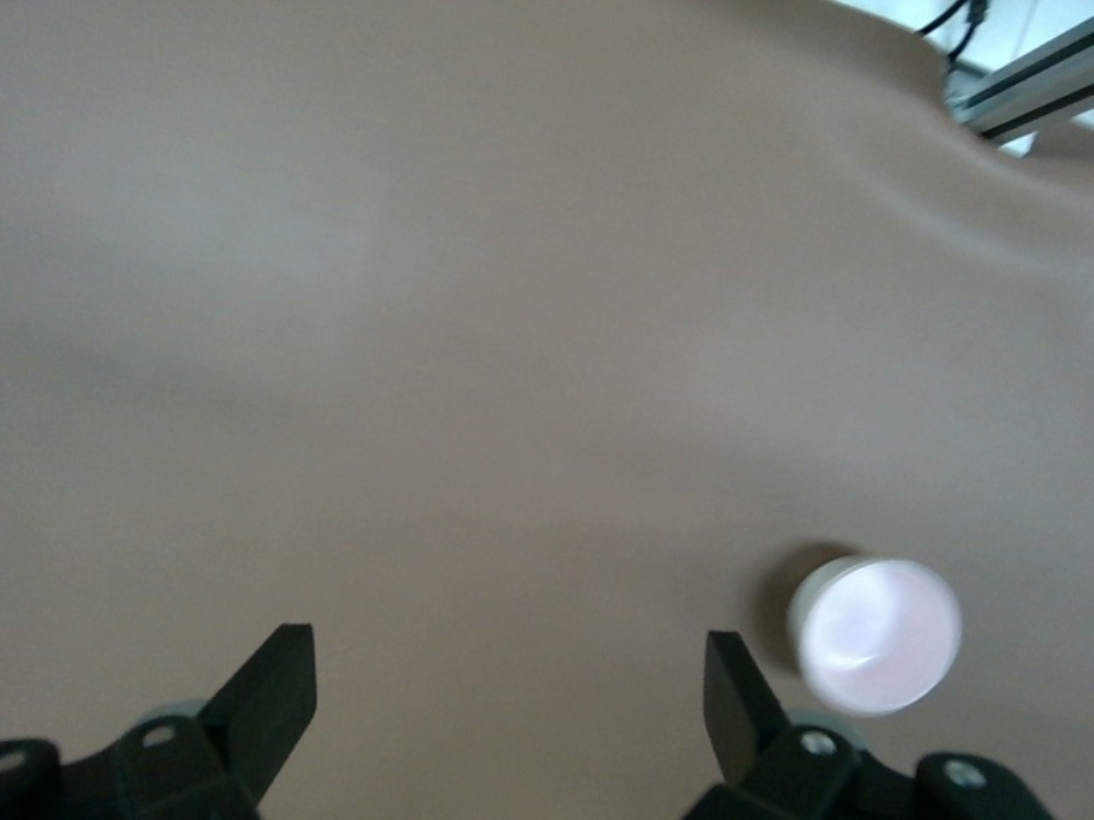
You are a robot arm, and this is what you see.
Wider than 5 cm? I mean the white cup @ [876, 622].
Yes.

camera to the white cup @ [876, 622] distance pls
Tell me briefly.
In this image, the depth of the white cup @ [876, 622] is roughly 0.500 m.

